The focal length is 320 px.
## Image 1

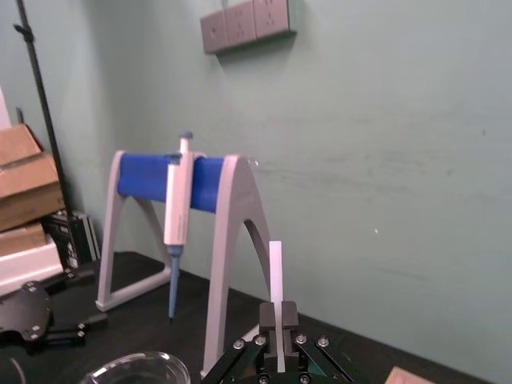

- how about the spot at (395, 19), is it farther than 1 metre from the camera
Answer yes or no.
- No
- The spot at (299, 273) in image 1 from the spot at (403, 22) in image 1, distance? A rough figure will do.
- Approximately 0.60 metres
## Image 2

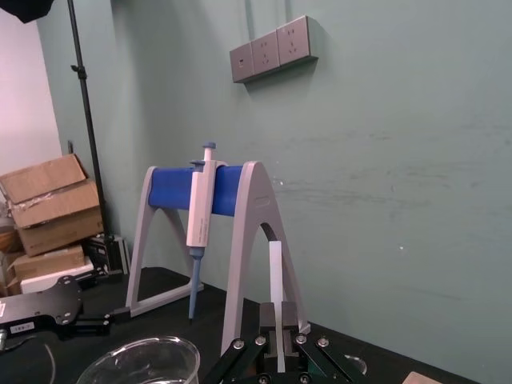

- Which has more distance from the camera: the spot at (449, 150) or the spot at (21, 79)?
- The spot at (21, 79)
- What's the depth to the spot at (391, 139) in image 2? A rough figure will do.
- Approximately 0.63 metres
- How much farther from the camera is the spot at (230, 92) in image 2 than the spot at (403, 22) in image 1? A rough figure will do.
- 0.39 metres
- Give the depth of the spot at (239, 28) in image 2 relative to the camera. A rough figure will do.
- Approximately 0.87 metres
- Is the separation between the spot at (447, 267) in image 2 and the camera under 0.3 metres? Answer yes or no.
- No
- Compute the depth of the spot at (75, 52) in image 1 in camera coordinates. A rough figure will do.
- Approximately 1.28 metres
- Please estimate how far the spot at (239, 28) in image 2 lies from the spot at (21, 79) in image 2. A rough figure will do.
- Approximately 1.95 metres
